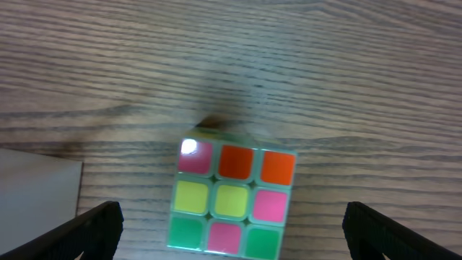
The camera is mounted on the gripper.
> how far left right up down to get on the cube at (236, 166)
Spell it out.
right: zero centimetres, then up: one centimetre
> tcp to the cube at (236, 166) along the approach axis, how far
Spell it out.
two centimetres
